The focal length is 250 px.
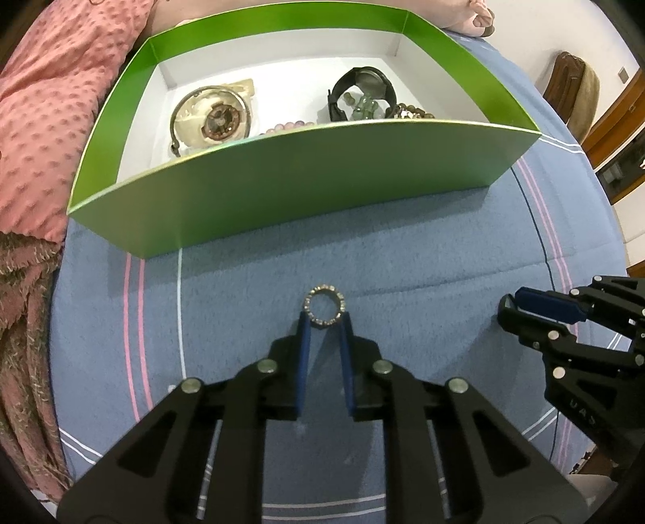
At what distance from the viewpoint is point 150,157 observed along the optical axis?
0.510ft

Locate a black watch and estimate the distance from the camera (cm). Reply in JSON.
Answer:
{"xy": [363, 87], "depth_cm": 17.8}

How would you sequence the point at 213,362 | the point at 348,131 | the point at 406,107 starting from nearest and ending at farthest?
the point at 348,131 → the point at 213,362 → the point at 406,107

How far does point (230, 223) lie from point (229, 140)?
0.070 m

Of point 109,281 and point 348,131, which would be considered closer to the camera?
point 348,131

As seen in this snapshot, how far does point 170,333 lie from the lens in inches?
4.84

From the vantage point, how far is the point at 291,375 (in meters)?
0.078

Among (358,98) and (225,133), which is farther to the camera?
(358,98)

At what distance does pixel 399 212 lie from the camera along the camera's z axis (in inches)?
6.12

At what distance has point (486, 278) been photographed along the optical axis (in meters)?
0.146

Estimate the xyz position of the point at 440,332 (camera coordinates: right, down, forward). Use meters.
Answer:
(0.071, 0.046, 0.134)

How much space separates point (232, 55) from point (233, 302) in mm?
240

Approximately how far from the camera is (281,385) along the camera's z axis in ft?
0.241

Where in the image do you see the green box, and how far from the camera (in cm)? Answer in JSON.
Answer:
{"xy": [306, 190], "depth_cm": 11.9}

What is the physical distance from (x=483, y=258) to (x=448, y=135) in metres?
0.096

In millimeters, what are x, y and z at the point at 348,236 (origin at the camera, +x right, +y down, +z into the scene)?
(16, -13, 148)

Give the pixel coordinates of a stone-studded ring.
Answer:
(325, 304)

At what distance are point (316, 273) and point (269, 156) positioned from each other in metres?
0.073

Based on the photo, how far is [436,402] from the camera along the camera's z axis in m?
0.064

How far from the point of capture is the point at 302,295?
13.6cm
